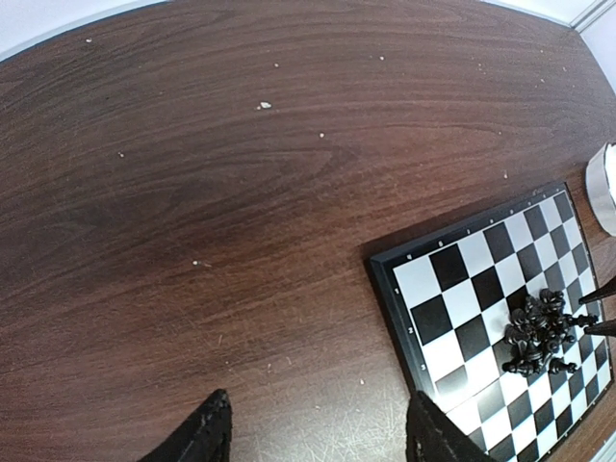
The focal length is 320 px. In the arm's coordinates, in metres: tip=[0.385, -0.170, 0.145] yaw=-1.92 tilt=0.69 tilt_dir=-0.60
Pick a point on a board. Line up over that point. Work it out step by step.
Board: at (452, 279)
Going straight down, the gripper lands at: (282, 357)
Error right in the image ≈ 0.134 m
Error up in the image ≈ 0.057 m
Image right, in the arm's axes = (cos(yaw), sin(yaw)) = (cos(-1.92), sin(-1.92)) = (-0.342, -0.940)
Image up, in the arm's axes = (-sin(yaw), cos(yaw)) = (0.940, -0.342)
Move = error right * image right + error up * image up = 0.134 * (-0.342, -0.940) + 0.057 * (0.940, -0.342) = (0.008, -0.145) m
New position = tip + move = (0.385, -0.170) + (0.008, -0.145) = (0.393, -0.315) m
Length of the move = sqrt(0.008^2 + (-0.145)^2) = 0.145 m
Already lined up (within 0.02 m)? 0.145 >= 0.02, so no
